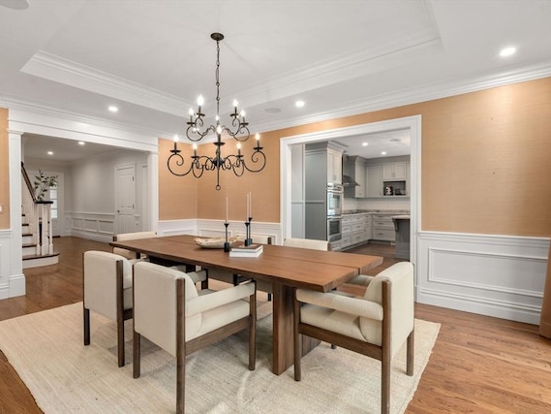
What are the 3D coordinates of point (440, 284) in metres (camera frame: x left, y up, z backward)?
(-1.93, -0.91, -3.45)

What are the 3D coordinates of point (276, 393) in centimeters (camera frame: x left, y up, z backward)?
(0, -119, -187)

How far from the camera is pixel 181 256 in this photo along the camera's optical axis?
2481mm

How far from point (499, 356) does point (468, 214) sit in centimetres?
149

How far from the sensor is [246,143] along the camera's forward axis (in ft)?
17.1

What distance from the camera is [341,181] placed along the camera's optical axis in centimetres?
698

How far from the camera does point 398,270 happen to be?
180 centimetres

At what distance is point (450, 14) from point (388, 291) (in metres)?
2.08

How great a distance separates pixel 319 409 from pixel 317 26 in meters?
2.90

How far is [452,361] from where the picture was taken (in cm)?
227

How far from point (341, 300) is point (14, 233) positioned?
4.36m

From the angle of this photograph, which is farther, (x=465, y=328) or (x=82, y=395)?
(x=465, y=328)

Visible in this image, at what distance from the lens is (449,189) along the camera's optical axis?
3383mm

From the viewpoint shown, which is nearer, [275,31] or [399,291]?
[399,291]

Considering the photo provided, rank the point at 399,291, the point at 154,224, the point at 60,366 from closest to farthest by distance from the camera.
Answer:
the point at 399,291
the point at 60,366
the point at 154,224

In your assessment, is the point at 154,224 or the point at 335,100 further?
the point at 154,224

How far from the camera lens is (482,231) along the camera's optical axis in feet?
10.5

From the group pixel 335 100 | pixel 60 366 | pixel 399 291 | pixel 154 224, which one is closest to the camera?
pixel 399 291

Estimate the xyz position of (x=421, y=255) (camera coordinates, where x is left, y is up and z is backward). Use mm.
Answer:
(-1774, -589, -3577)

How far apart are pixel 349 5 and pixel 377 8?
0.76ft

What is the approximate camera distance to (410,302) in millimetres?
1923

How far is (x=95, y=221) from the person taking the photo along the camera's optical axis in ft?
28.6

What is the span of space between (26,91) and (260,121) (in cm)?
306
